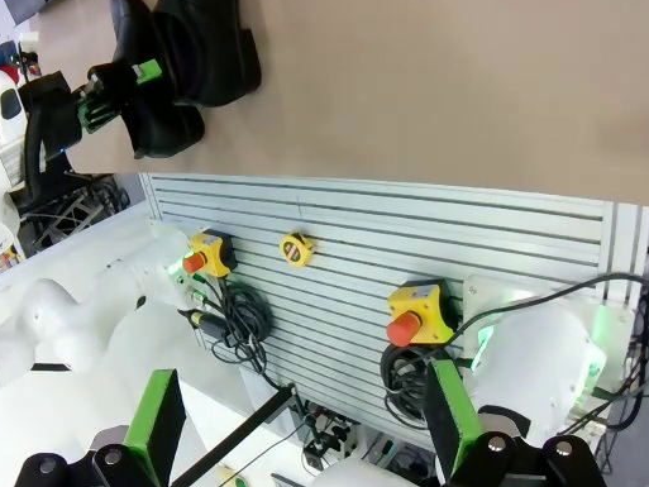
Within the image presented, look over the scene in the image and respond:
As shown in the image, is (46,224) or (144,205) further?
(46,224)

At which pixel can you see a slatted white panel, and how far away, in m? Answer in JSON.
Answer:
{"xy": [399, 242], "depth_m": 0.674}

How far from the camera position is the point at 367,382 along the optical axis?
879 mm

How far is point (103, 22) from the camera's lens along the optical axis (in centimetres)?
64.5

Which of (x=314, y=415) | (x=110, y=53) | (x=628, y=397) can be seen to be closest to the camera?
(x=628, y=397)

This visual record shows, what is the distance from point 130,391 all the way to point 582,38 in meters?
2.111

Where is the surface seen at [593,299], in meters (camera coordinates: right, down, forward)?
(0.337, 0.069, 0.504)

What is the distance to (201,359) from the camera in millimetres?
2236

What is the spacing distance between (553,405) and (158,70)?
2.099 feet

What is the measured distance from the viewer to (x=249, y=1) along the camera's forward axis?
46.1 cm

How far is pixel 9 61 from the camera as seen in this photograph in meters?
1.402

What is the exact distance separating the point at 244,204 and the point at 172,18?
1.569ft

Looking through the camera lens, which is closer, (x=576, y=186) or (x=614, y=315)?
(x=576, y=186)

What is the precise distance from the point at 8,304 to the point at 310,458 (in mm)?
1436

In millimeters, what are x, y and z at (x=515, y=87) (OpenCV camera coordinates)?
(159, -127, 343)

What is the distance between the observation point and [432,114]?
0.402 meters

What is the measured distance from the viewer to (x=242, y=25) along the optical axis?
48.3 centimetres

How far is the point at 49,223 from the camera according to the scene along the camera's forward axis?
9.742ft
